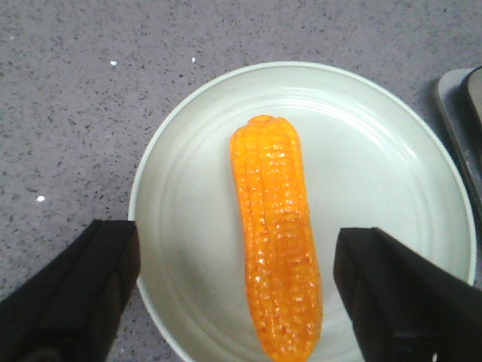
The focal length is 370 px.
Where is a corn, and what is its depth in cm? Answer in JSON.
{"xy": [282, 271], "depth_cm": 18.9}
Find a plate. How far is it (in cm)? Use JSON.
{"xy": [379, 170], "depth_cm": 24.4}
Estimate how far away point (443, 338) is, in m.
0.07
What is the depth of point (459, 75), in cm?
25.6
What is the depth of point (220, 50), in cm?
27.4
